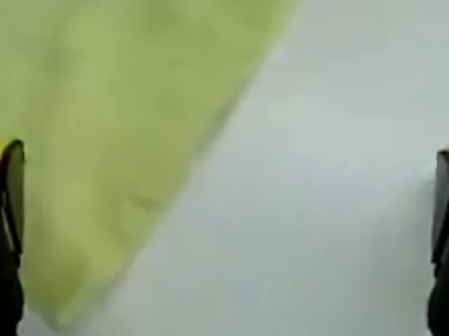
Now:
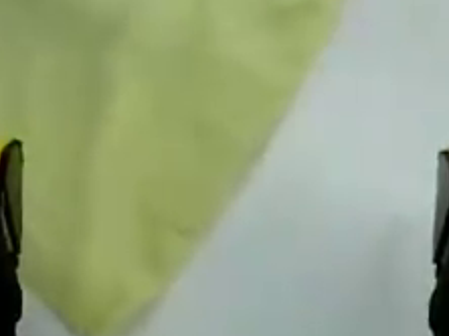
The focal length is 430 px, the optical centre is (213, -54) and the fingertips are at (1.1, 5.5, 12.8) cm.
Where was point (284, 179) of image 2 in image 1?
[253, 146]
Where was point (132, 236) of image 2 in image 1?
[94, 210]
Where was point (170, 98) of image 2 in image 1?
[134, 69]
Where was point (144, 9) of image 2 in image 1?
out of view
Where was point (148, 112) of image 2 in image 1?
[112, 85]
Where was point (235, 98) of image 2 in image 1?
[200, 65]
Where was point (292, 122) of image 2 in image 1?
[259, 84]
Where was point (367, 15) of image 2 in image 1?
out of view
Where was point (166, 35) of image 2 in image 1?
[132, 9]
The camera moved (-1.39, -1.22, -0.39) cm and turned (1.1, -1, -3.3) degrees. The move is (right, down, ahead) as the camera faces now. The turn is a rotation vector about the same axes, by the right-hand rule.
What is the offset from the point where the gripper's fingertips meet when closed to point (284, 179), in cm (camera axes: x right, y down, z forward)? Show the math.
Match in image 1: (253, 146)
Lens distortion: too large to triangulate
Depth by eye ~ 13.4 cm
Right of the camera ~ 2.5 cm
Down from the camera ~ 8.2 cm
Offset = (right, down, depth) - fingertips = (2.5, 8.2, 13.4) - (1.1, 5.5, 12.8) = (1.4, 2.7, 0.6) cm
If I closed now, would that point be between the fingertips? no
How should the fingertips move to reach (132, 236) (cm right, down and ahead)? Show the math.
Match in image 1: (94, 210)
Lens distortion: too large to triangulate
Depth by eye ~ 12.3 cm
Right of the camera ~ -2.8 cm
Down from the camera ~ 10.1 cm
Offset = (right, down, depth) - fingertips = (-2.8, 10.1, 12.3) - (1.1, 5.5, 12.8) = (-3.9, 4.6, -0.5) cm
If I closed now, would that point be between the fingertips? no
